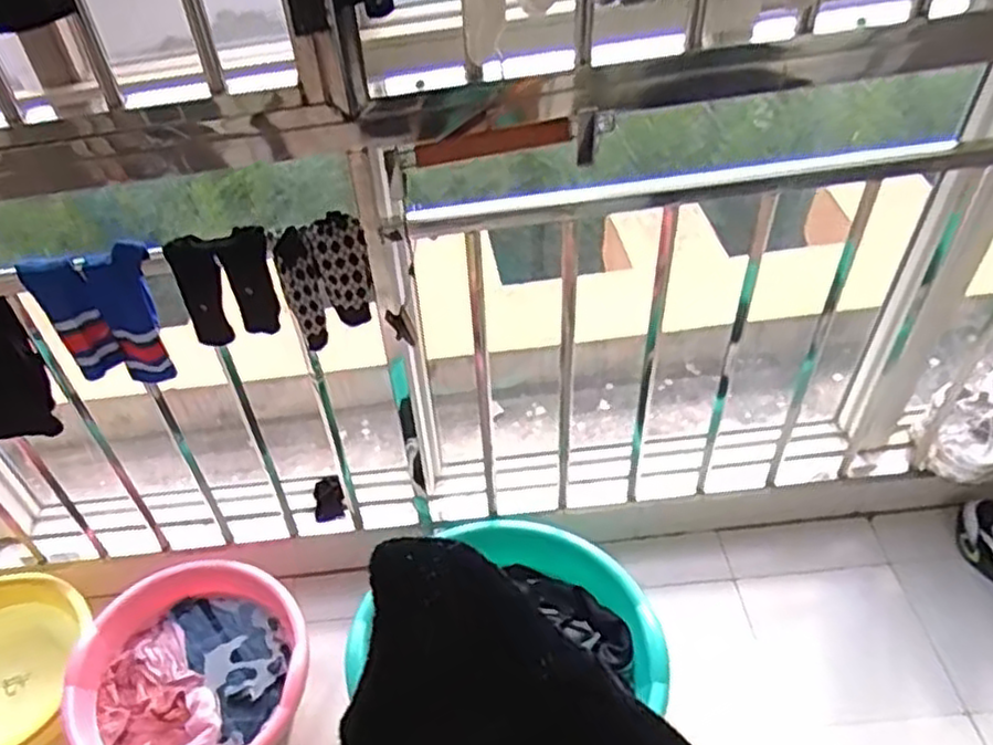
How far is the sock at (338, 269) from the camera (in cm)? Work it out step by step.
Opposite edges: (327, 212), (364, 323)
Actual size ≈ 16.2 cm
Size in the image = √((364 − 327)² + (323 − 212)²) = 117 px
Focal length ≈ 780 px
Distance = focal length × actual size / size in the image = 780 × 16.2 / 117 = 108.0 cm
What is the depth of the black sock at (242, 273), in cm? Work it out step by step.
Opposite edges: (234, 228), (277, 332)
Actual size ≈ 15.8 cm
Size in the image = √((277 − 234)² + (332 − 228)²) = 113 px
Distance = focal length × actual size / size in the image = 780 × 15.8 / 113 = 109.1 cm
